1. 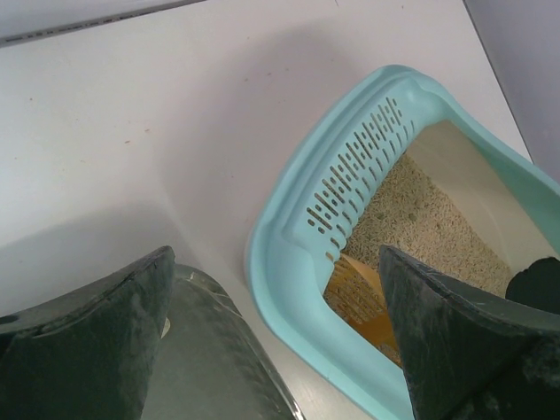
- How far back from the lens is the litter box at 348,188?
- 30.4 cm.
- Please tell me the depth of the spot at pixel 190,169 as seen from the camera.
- 35.1 cm.
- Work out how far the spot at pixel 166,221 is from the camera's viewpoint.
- 33.4 cm.
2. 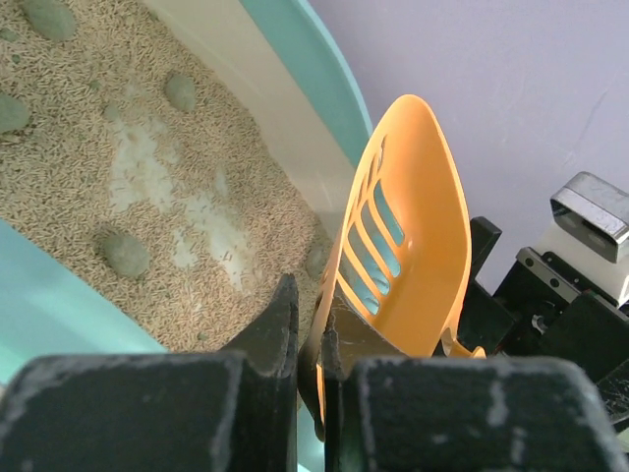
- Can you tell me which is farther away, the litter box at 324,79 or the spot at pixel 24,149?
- The litter box at 324,79.
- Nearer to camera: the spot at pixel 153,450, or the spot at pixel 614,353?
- The spot at pixel 153,450.
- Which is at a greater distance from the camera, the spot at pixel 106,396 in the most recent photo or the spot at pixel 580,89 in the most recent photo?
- The spot at pixel 580,89 in the most recent photo.
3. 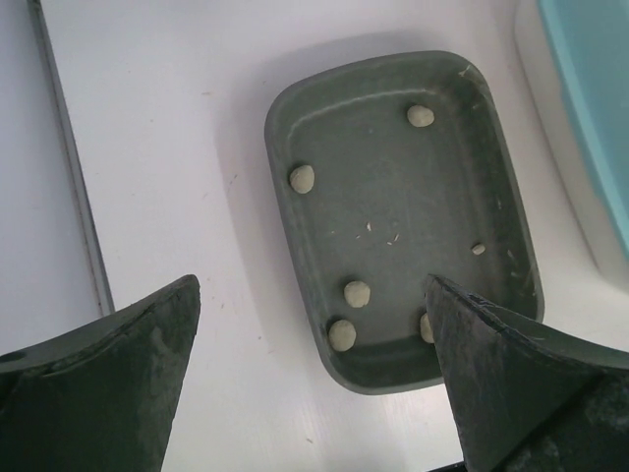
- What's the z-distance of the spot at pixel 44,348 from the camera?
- 8.1 cm.
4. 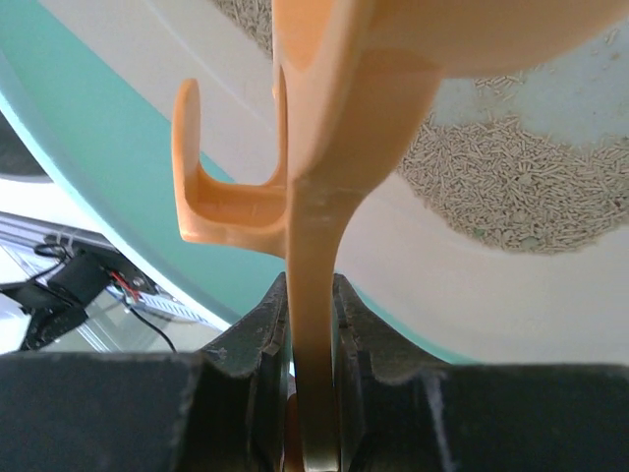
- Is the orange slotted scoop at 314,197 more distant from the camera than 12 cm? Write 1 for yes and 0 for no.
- 0
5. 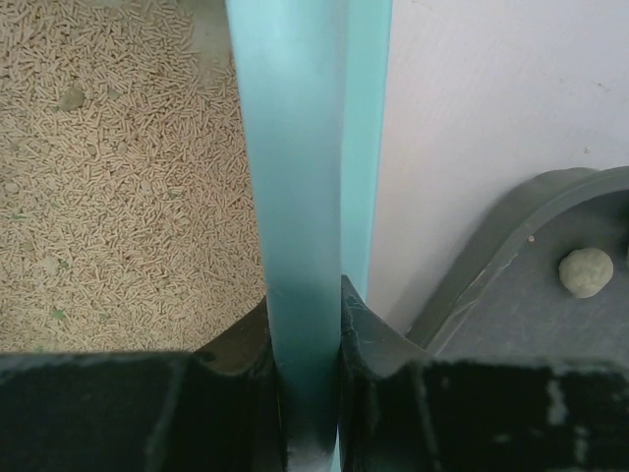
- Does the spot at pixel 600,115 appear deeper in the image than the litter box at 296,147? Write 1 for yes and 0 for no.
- 1
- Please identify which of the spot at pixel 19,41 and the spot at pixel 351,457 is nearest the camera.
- The spot at pixel 351,457.
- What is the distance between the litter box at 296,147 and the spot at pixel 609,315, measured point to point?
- 29.9 cm.
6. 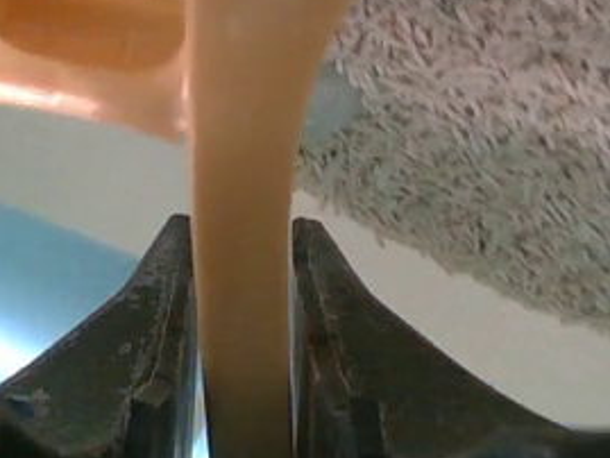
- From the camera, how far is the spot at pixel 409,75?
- 18.1 cm.
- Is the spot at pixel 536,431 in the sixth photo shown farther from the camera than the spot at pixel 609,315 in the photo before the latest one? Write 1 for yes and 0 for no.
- 0
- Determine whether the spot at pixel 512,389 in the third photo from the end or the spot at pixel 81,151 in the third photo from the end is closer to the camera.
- The spot at pixel 512,389 in the third photo from the end.
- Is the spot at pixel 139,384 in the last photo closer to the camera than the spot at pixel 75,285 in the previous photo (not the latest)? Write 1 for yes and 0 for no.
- 1
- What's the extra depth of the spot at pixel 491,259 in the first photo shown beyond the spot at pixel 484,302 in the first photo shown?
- 42.7 cm.
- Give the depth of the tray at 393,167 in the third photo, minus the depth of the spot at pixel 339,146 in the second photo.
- 6.5 cm.
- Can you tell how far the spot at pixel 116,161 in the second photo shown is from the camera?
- 32.0 cm.
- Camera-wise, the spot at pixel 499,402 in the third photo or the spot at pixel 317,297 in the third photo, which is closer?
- The spot at pixel 499,402 in the third photo.
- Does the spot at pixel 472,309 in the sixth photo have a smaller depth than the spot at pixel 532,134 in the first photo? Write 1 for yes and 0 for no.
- 1
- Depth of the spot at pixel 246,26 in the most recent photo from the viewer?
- 8.5 cm.
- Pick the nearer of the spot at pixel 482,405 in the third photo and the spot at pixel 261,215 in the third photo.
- The spot at pixel 482,405 in the third photo.
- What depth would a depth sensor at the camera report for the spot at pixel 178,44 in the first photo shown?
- 36.2 cm.
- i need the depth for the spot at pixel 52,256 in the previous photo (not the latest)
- 22.2 cm.
